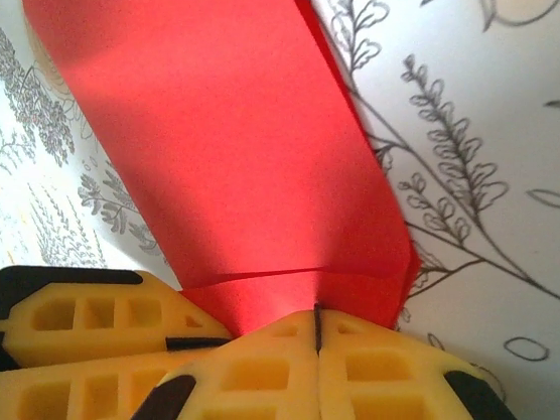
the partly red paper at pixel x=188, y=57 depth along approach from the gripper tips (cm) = 2.2
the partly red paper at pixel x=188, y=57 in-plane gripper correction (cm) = left: 2.9 and up: 5.9
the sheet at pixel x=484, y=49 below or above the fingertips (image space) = above
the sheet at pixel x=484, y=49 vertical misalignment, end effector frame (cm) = up: 6.5
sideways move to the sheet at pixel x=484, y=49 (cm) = right: 2.1
